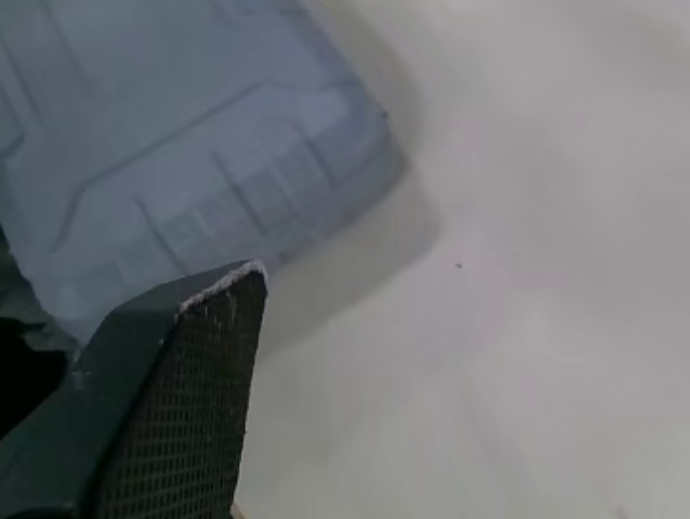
> Which is closest to the camera between point (255,221) and point (71,449)?
point (71,449)
> Can you tell how far point (289,82) is from the camera? [centimeters]
24.1
> What's the range from the camera to point (204,280)? [centimeters]
9.1
